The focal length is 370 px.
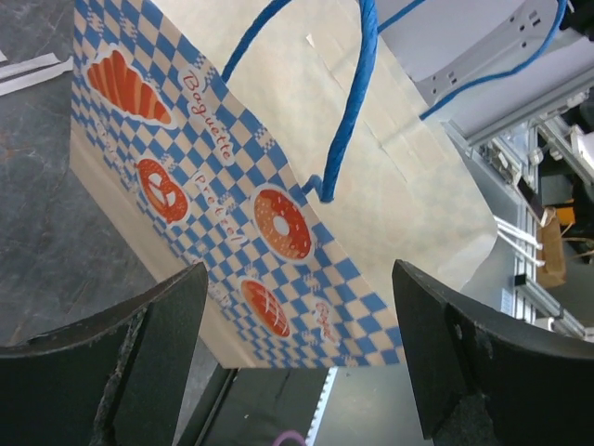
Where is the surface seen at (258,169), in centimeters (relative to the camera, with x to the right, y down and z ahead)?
(-2.5, -3.1, 20.4)

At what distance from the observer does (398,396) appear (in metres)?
0.528

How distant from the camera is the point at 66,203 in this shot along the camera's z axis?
373 millimetres

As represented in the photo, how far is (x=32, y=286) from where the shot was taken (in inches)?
13.21

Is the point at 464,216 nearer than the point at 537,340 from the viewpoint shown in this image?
No

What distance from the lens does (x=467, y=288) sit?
70.5 cm

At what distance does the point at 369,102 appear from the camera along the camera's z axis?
29.8 cm

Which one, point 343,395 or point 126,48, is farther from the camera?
point 343,395

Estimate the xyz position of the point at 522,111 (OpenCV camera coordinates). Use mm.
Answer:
(494, -251, 806)

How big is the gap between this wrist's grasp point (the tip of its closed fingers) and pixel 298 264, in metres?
0.071

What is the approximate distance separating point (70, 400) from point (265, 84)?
31.4 cm

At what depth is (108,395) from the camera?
0.244 feet

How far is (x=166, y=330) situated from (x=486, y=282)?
773 millimetres

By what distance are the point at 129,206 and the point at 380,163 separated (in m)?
0.229

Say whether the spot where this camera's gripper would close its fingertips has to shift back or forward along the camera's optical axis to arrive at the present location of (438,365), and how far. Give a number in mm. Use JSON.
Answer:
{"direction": "back", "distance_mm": 51}

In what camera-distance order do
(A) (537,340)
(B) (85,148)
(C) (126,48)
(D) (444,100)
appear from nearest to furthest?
1. (A) (537,340)
2. (C) (126,48)
3. (B) (85,148)
4. (D) (444,100)

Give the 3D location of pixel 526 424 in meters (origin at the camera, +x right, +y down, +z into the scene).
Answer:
(0.039, 0.035, 0.063)

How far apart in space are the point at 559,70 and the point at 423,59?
26.8 cm

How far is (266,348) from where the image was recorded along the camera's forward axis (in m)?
0.301

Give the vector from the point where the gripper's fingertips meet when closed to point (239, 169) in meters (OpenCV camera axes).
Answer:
(-0.035, -0.050, 0.063)

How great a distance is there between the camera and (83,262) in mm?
364

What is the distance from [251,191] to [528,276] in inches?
31.64

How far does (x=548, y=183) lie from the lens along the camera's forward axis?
2361 millimetres

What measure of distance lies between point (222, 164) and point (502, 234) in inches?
31.78

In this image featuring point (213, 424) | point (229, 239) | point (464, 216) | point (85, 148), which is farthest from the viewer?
point (213, 424)

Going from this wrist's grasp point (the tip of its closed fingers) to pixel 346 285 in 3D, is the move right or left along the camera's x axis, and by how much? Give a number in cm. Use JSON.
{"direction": "right", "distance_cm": 2.6}
